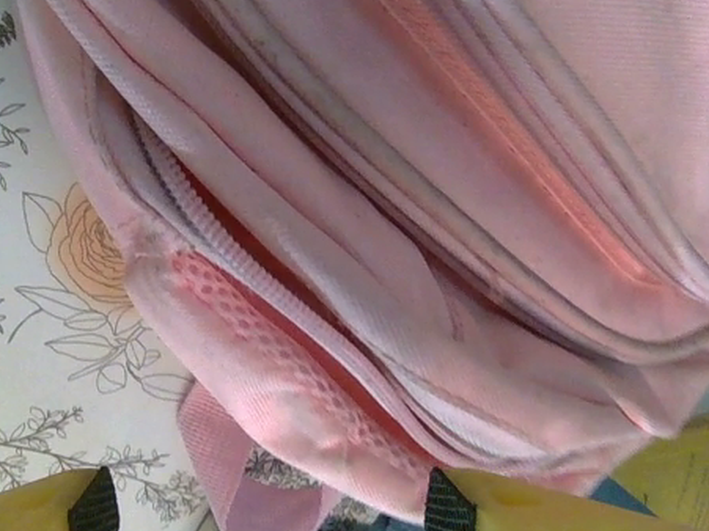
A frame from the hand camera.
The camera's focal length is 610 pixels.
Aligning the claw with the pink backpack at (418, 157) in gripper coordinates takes 3.3 cm right and 3.5 cm up.
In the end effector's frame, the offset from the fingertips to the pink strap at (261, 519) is 0.3 cm left, 8.1 cm down and 6.9 cm forward.
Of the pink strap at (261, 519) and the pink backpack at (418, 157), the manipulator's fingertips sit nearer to the pink backpack.
